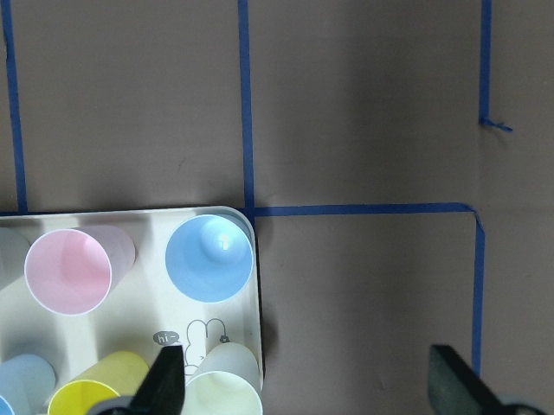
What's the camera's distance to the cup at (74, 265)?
0.397 metres

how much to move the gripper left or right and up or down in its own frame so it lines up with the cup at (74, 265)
0.217 metres left, 0.025 metres down

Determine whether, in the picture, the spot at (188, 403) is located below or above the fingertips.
below

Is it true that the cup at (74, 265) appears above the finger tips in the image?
yes

